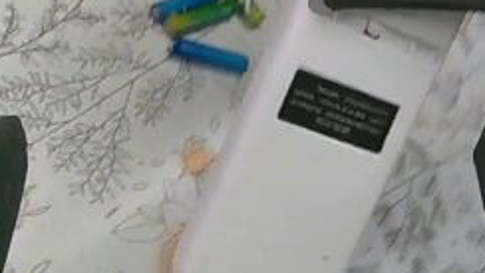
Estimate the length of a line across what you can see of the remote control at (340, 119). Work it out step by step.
Physical size ≈ 5.4 cm
Endpoints: (249, 76), (402, 148)
Apparent size = sqrt((402 - 249)^2 + (148 - 76)^2) = 169 px
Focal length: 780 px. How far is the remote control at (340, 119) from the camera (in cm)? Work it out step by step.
Depth = focal length * physical size / apparent size = 780 * 5.4 / 169 = 24.9 cm
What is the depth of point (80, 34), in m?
0.395
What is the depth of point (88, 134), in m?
0.372
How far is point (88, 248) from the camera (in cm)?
34.7
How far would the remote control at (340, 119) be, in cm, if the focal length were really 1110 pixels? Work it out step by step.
Depth = focal length * physical size / apparent size = 1110 * 5.4 / 169 = 35.5 cm
